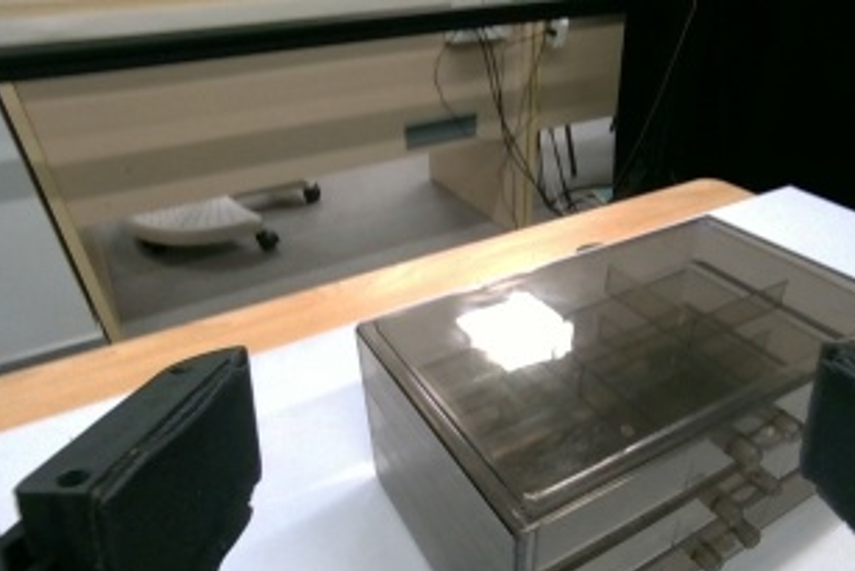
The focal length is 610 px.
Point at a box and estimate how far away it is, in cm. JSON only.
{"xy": [586, 391], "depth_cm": 23.9}
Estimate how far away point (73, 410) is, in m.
0.37
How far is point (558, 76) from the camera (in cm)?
160.6
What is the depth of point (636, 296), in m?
0.30
